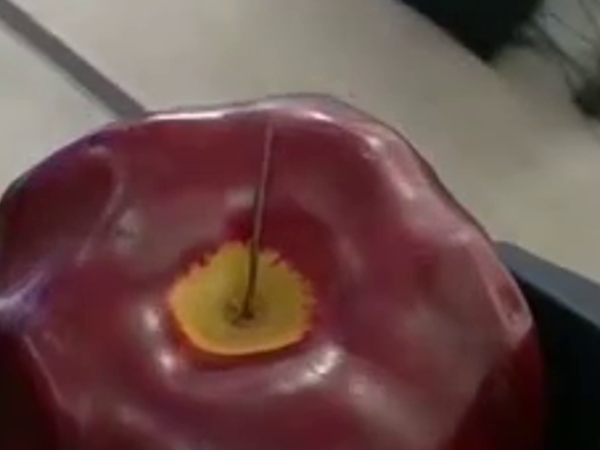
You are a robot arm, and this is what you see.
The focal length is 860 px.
### distance from pixel (461, 326) to pixel (360, 247), in meters?
0.012

### Looking at this photo, what's the depth of pixel (492, 297), in meters?
0.088

### what depth is pixel (553, 93) at
[meters]
2.810

### pixel (360, 247) further from lens than pixel (545, 56)
Answer yes or no.
no

### In terms of distance to the camera, which is greater: pixel (154, 93) or pixel (56, 440)?
pixel (154, 93)

### Give the 3D distance separating pixel (553, 93) and pixel (545, 56). [meters]
0.190

